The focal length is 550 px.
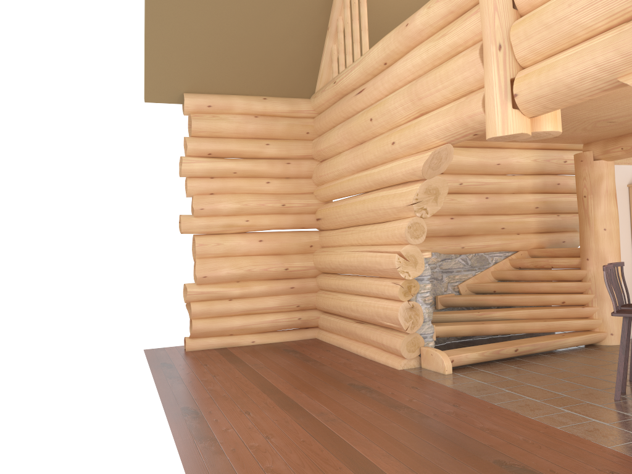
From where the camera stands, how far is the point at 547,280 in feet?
28.8

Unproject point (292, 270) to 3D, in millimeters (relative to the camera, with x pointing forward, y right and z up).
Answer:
(9792, -425, -602)

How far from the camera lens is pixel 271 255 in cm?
982

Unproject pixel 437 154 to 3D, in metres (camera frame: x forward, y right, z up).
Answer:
(6.36, 1.42, 0.96)

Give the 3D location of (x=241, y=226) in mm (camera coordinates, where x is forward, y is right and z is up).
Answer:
(9613, -1306, 179)

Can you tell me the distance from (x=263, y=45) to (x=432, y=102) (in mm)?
4000

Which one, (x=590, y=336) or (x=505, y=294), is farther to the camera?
(x=505, y=294)

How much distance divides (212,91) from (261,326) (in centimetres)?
419

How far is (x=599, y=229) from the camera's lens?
8.21m

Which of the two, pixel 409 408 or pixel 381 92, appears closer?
pixel 409 408

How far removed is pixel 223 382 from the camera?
6860 mm

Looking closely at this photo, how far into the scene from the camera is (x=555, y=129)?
5.22m

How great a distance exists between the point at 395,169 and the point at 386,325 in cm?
216

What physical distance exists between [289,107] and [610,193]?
5.43 metres

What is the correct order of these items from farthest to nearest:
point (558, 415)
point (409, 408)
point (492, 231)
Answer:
point (492, 231), point (409, 408), point (558, 415)

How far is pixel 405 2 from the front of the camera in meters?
9.51

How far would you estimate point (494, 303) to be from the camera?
28.1 ft

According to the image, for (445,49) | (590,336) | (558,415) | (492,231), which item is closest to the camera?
(558,415)

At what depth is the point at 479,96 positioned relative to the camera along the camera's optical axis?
5.46 m

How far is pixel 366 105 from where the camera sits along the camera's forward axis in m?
8.12

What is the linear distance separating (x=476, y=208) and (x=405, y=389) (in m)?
3.99

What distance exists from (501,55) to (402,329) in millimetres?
3615

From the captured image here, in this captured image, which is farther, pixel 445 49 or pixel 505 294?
pixel 505 294
